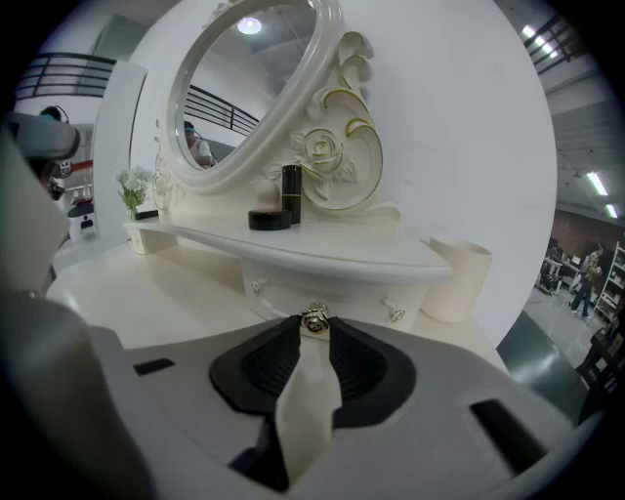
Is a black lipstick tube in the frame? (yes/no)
yes
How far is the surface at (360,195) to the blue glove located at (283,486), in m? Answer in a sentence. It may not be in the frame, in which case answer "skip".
skip
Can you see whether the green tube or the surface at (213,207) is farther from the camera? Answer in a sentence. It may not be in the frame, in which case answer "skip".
skip
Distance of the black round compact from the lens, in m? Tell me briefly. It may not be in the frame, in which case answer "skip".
0.151 meters, roughly.
